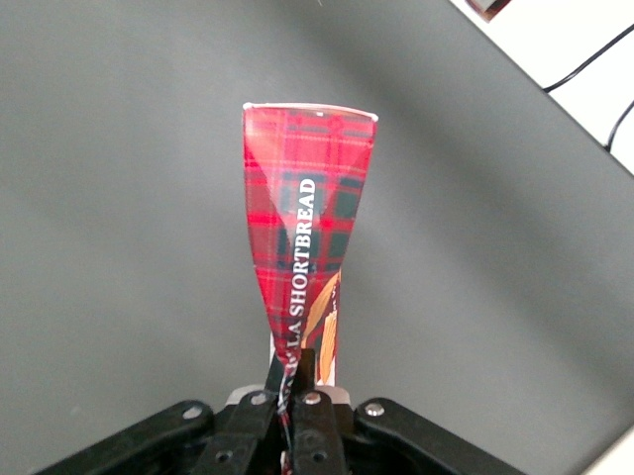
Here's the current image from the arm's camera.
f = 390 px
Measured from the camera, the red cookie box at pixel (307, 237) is 4.5 in away.
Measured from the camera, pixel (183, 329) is 19.0 in away.
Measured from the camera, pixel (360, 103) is 17.1 in away.
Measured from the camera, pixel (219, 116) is 17.3 in away.
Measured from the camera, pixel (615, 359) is 18.9 in away.
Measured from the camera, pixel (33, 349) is 19.3 in away.
